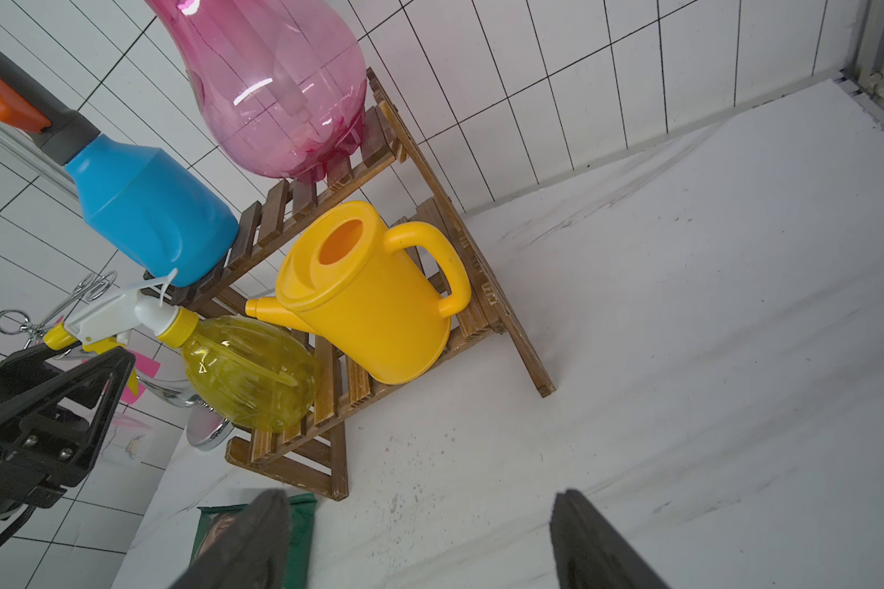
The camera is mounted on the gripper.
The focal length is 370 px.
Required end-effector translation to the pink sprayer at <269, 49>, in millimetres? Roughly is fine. left by 106, up by 119 and forward by 234
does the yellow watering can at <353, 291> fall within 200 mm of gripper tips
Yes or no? yes
